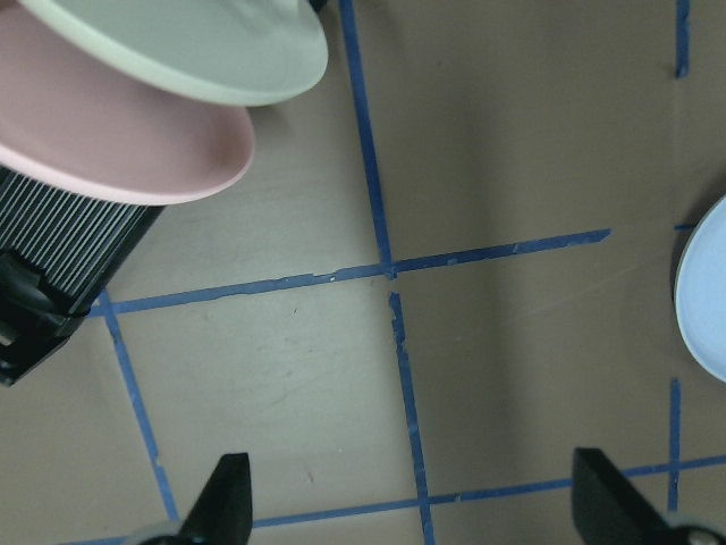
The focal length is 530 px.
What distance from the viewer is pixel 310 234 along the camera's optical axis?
1.411 ft

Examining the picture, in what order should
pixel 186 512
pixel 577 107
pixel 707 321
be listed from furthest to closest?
pixel 186 512
pixel 707 321
pixel 577 107

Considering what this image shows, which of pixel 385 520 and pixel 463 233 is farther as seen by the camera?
pixel 385 520

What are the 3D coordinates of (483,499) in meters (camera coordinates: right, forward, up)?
(0.114, 0.508, -0.217)

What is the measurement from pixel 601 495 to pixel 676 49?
1.288 feet

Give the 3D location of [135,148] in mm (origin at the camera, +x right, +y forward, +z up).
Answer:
(-127, 290, 70)

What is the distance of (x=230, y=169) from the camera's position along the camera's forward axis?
0.320 m

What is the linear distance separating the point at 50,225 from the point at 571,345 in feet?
1.451

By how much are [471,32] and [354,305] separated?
23.2 cm

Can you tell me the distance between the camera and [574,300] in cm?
45.2

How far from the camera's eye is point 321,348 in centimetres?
45.9

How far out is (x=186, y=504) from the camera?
1.651ft

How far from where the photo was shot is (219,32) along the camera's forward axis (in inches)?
11.05

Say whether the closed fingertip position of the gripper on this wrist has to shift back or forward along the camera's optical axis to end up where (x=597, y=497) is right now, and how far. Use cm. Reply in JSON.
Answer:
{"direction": "back", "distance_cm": 3.1}

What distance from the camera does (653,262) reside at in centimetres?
44.4

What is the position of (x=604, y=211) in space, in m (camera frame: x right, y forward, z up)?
(0.194, 0.430, 0.051)

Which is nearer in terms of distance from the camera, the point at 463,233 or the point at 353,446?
the point at 463,233

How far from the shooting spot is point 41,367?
18.05 inches

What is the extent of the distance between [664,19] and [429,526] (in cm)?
48.1

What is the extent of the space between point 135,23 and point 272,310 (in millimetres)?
261

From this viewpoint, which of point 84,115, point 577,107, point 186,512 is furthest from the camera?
point 186,512

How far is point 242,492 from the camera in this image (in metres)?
0.137

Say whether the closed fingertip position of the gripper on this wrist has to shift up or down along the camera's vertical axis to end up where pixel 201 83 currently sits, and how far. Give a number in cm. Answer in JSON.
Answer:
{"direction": "up", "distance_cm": 14.3}

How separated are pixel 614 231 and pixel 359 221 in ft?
0.693

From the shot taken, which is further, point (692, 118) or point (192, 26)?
point (692, 118)

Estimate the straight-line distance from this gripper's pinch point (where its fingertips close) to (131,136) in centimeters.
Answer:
24.1

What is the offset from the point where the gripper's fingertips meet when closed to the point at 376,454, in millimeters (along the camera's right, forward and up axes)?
(-3, 331, -111)
